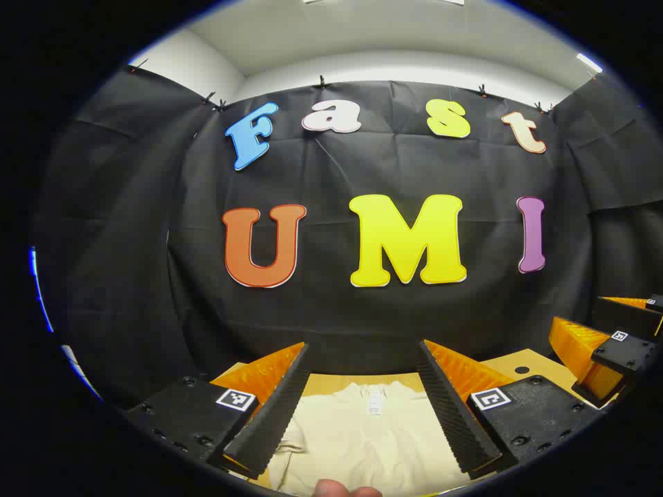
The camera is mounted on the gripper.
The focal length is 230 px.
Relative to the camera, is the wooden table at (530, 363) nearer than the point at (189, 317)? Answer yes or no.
yes
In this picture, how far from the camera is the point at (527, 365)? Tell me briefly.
About 0.389 m from the camera.
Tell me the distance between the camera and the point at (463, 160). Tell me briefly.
Close to 0.579 m.
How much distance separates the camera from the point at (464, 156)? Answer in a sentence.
The depth is 0.581 m.
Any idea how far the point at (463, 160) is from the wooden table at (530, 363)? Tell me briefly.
Roughly 0.812 m in a straight line.
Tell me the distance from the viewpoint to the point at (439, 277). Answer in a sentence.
That's 0.556 m.
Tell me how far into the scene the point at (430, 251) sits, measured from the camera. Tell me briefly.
Maybe 0.566 m.
